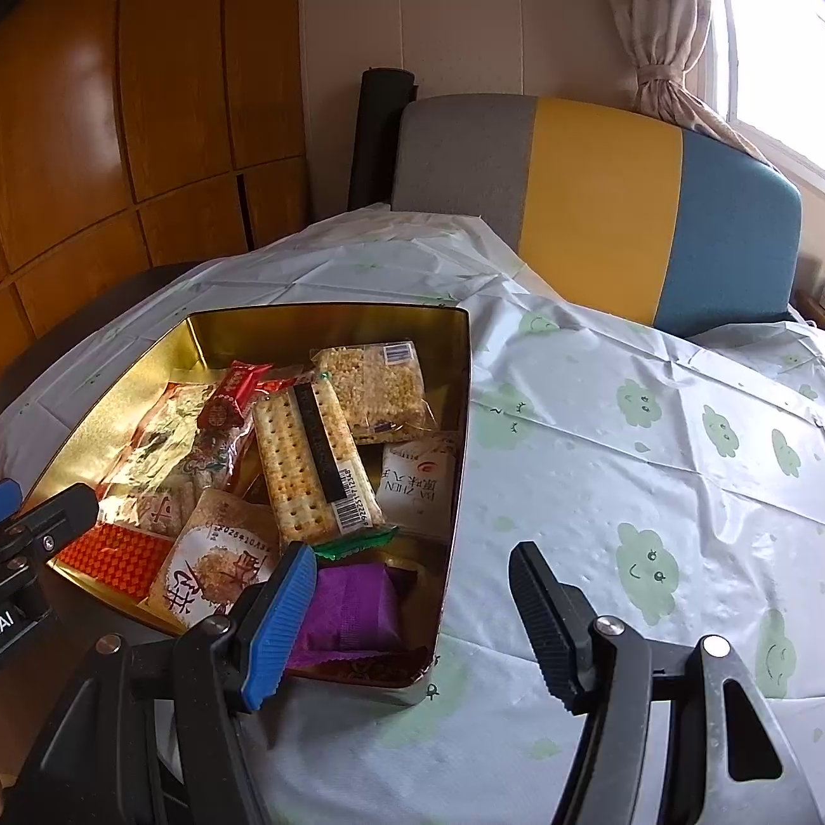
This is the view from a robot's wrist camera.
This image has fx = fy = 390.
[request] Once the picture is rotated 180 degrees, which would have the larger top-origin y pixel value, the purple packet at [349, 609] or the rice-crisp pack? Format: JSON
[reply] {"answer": "the rice-crisp pack"}
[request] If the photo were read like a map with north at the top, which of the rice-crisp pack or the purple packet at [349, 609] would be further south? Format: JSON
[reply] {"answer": "the purple packet"}
